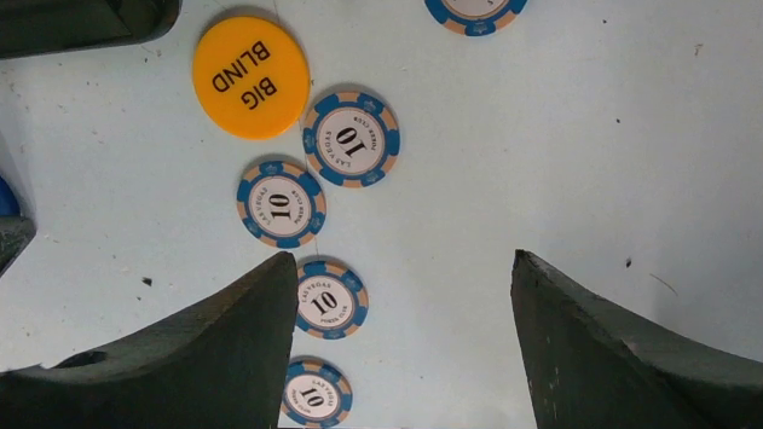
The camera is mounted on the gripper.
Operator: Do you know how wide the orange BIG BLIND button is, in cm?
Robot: 4.9cm, roughly.
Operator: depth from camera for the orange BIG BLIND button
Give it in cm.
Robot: About 20.6cm from the camera.
